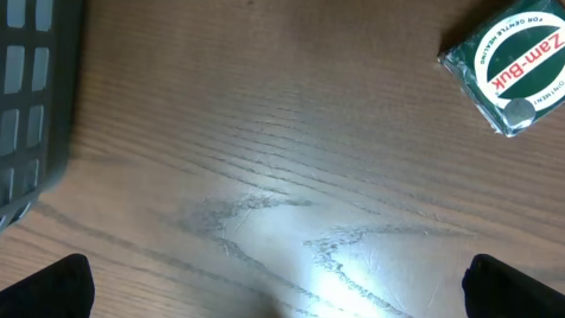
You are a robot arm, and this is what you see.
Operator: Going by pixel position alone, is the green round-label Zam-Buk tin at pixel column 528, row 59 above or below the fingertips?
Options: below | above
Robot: above
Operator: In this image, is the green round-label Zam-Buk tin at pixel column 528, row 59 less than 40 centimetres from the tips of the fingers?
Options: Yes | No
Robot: Yes
